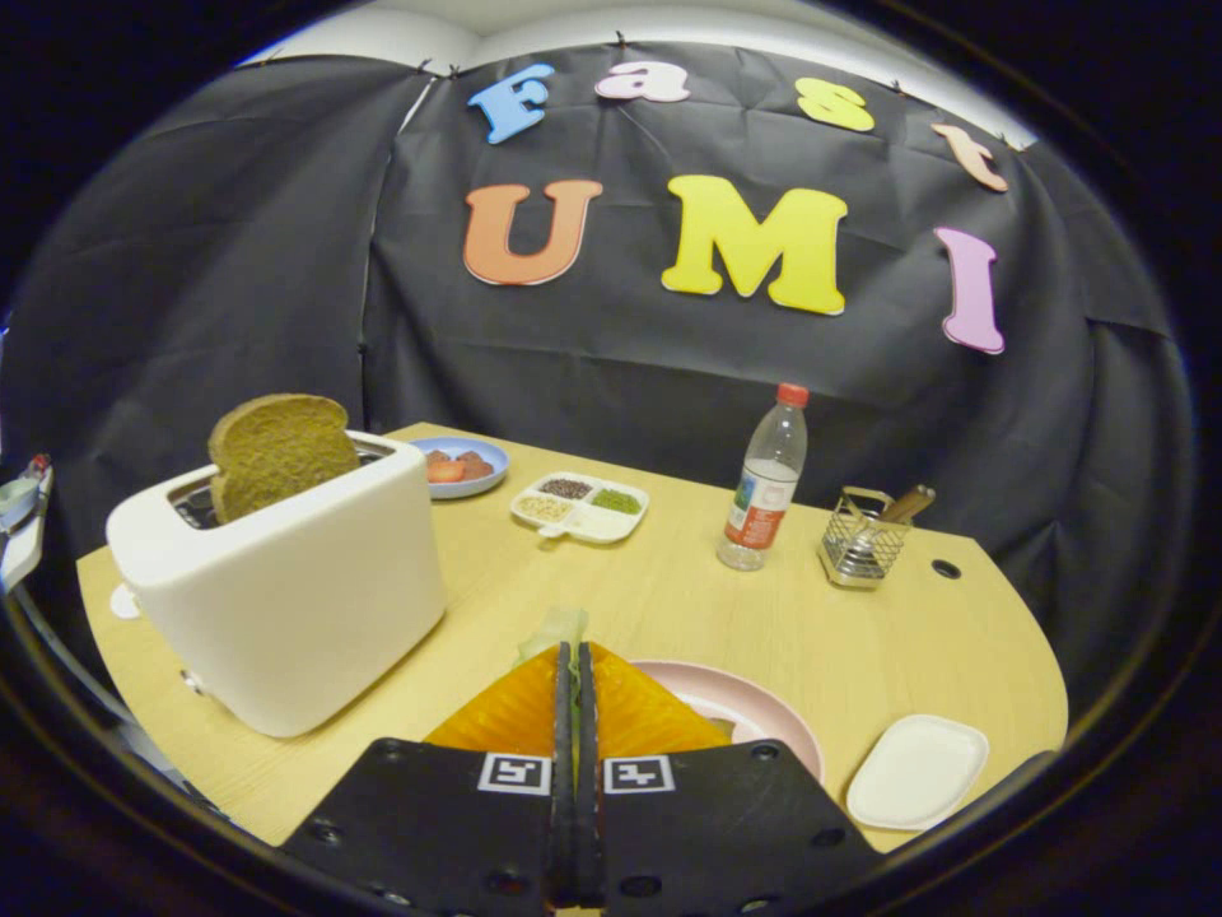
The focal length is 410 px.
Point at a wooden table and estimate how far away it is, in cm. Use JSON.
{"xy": [682, 611], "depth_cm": 35.8}
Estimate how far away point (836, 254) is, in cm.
59.2
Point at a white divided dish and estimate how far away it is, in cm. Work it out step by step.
Pixel: (581, 506)
Edge pixels: (513, 498), (643, 517)
Size in the image = √((643 - 513)² + (517 - 498)²) = 131 px
Actual size ≈ 17.0 cm
Distance from the camera = focal length × actual size / size in the image = 410 × 17.0 / 131 = 53.2 cm
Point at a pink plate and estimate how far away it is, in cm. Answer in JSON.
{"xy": [752, 701], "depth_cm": 22.3}
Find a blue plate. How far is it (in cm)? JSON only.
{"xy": [466, 489], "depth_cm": 53.0}
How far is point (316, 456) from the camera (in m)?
0.208
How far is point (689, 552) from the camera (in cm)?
47.1
